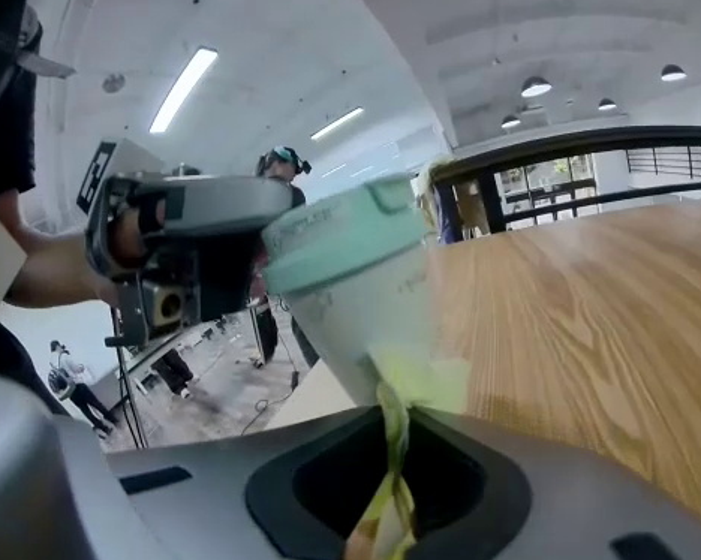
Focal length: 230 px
How far does the surface at column 343, row 369 lie from the point of view of this shot? Roughly is fine. Write numbers in words.
=> Four inches
How far does the surface at column 550, row 399 lie from the point of view of this shot? Roughly is fine. Write numbers in words.
=> Five inches
How far does the surface at column 307, row 119 lie from the point of view of this shot? Roughly is fine. Write numbers in words.
=> One hundred eighty-one inches
How far does the surface at column 229, row 412 lie from the point of view of this shot? Roughly is fine. Write numbers in words.
=> Sixty-six inches
How far does the surface at column 415, row 150 lie from the point of view of this shot? Roughly is fine. Write numbers in words.
=> One hundred eighty-two inches
How far does the surface at column 601, row 342 lie from the point of view of this shot? Roughly is fine. Write numbers in words.
=> Five inches
From this vantage point, how far off is the surface at column 544, row 288? Roughly is fine. Write numbers in words.
=> Ten inches
